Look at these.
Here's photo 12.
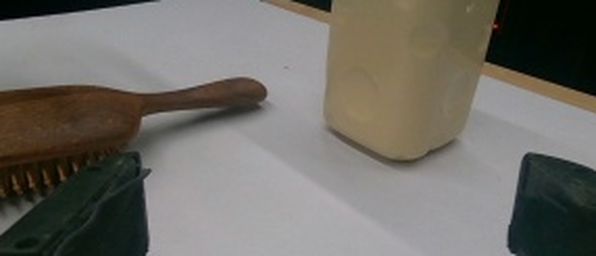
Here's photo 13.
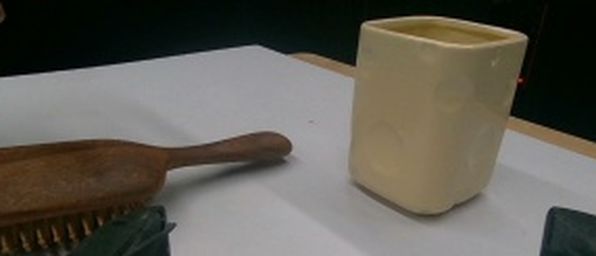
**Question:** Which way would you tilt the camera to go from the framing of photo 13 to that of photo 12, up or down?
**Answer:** down

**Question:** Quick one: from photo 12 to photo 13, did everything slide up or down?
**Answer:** down

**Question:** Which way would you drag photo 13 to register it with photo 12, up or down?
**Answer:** up

